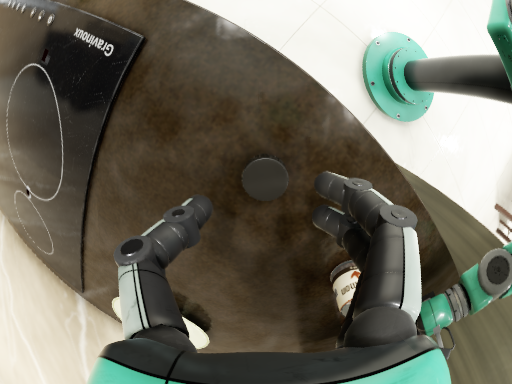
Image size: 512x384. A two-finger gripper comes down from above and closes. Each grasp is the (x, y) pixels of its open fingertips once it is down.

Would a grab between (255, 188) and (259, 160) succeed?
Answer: No

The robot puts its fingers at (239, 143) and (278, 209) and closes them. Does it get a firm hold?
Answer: Yes

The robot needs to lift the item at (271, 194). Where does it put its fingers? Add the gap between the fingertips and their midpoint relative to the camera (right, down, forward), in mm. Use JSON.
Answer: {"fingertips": [[229, 176], [299, 174]], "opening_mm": 61, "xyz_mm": [8, -14, 174]}

